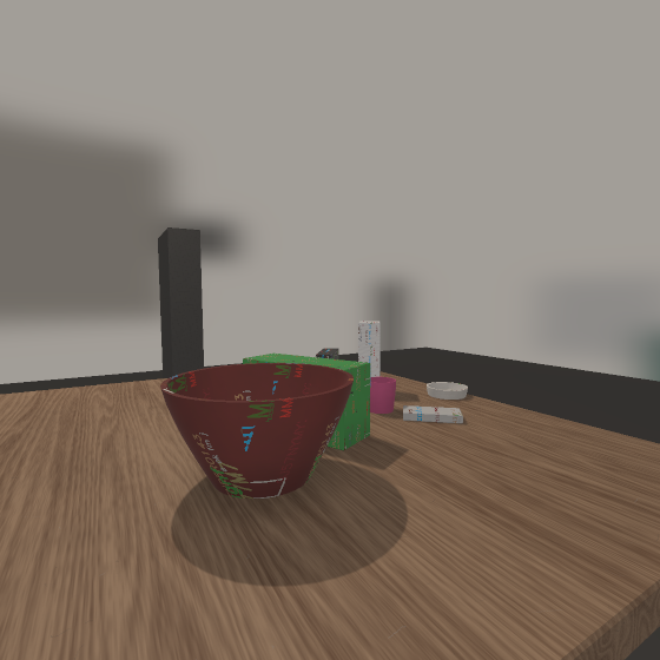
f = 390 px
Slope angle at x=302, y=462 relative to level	63°
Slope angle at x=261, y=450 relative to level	66°
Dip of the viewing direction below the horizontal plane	5°
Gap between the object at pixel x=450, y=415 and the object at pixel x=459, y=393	9.0 centimetres
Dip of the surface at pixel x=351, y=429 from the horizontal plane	90°
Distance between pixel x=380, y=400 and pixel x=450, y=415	10.0 centimetres
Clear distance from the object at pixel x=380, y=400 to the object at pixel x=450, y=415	1.5 centimetres
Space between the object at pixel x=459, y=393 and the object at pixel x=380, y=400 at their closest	10.1 centimetres
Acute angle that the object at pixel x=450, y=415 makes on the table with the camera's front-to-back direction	79°
